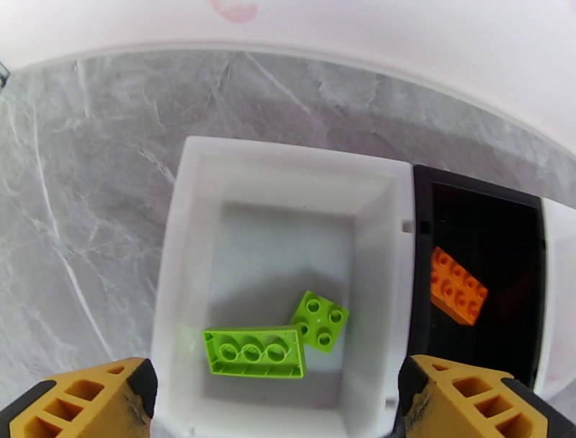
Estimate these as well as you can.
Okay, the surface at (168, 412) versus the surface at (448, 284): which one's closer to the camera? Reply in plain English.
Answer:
The surface at (168, 412) is the nearer one.
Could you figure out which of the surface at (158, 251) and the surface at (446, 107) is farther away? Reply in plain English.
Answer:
I think the surface at (446, 107).
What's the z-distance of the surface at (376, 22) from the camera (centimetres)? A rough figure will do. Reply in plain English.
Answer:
22 centimeters from the camera.
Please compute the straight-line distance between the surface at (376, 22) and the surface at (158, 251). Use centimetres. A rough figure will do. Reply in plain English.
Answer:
About 27 centimeters, straight-line.
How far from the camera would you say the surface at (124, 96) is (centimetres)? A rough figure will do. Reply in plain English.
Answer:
Depth: 24 centimeters.
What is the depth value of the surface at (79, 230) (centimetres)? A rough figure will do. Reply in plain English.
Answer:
21 centimeters from the camera.
